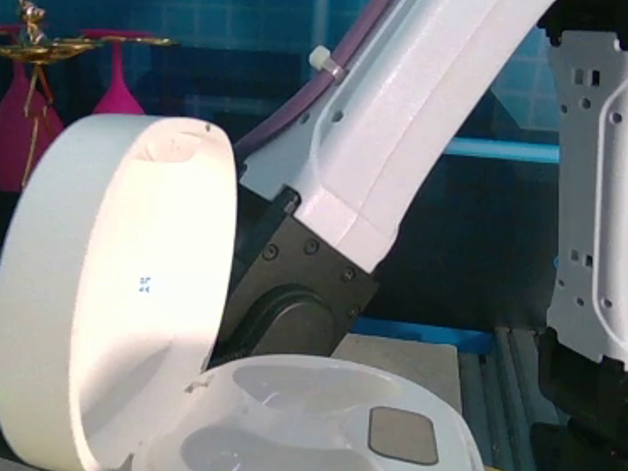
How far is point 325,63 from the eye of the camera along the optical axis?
0.278 m

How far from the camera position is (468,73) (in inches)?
10.65

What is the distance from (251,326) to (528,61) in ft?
1.816

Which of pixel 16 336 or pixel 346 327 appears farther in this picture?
pixel 346 327

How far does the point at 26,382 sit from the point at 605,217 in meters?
0.338

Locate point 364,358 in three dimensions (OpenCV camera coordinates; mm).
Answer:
(53, 128, 682)

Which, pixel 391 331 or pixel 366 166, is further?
pixel 391 331

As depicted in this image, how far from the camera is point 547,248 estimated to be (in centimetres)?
73.8

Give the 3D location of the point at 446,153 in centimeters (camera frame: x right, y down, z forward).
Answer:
(14.4, -8.9, 72.9)

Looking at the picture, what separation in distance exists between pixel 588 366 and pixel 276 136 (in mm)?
257

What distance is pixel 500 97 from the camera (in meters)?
0.703

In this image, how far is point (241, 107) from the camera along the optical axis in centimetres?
75.6

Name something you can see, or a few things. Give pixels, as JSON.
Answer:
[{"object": "lid", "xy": [107, 292]}]

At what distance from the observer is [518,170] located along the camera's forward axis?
721mm

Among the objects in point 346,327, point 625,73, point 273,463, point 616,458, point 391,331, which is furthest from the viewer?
point 391,331

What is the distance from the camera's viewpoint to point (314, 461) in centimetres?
7.8

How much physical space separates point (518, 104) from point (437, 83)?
1.556ft

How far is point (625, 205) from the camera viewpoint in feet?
1.158
